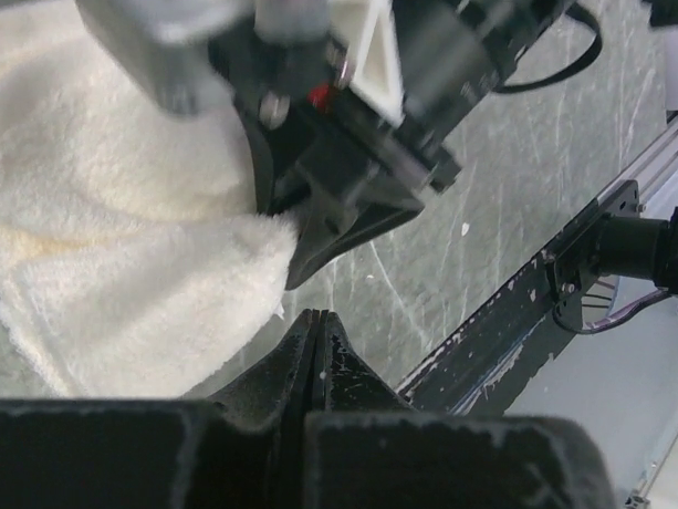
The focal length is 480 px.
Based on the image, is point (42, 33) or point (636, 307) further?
point (636, 307)

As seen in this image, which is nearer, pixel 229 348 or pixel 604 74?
pixel 229 348

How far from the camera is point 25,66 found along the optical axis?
185 millimetres

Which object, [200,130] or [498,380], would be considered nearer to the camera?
[200,130]

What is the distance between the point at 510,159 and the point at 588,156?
0.14 metres

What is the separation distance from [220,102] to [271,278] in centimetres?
11.4

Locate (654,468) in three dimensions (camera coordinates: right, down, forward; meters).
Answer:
(0.526, 0.357, 0.781)

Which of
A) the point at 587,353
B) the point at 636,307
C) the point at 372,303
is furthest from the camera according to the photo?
the point at 636,307

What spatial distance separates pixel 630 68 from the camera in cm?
53.0

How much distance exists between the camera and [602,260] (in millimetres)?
497

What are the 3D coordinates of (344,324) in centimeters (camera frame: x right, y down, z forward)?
(0.4, 4.6, 31.3)

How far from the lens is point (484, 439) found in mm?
32

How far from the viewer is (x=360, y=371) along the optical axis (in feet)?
0.31

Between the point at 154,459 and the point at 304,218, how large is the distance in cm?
17.0

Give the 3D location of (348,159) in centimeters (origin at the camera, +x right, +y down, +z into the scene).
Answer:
(0.3, -2.8, 14.0)

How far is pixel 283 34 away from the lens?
92mm

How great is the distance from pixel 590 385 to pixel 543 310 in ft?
0.55

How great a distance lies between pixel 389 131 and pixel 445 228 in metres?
0.23

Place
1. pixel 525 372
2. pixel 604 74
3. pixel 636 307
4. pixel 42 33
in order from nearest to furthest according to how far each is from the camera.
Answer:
pixel 42 33 → pixel 525 372 → pixel 604 74 → pixel 636 307

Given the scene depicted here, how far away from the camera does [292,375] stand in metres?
0.09

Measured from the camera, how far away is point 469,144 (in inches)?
14.54

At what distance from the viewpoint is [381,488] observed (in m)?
0.03

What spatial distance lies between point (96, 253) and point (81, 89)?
2.67 inches
